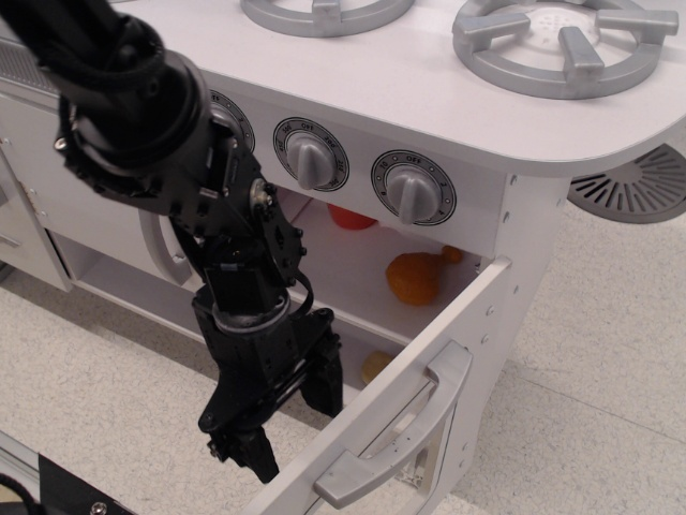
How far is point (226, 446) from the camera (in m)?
0.344
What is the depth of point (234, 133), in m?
0.274
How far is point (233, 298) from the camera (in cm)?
32.0
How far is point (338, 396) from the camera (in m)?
0.403
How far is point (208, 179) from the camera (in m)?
0.261
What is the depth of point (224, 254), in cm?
31.3
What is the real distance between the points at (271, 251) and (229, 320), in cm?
4.9
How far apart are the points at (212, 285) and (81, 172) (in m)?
0.092
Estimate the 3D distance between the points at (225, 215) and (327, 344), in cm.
13.7
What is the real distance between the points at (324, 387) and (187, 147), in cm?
21.1
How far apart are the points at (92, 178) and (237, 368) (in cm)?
14.6
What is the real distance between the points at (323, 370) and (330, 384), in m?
0.012
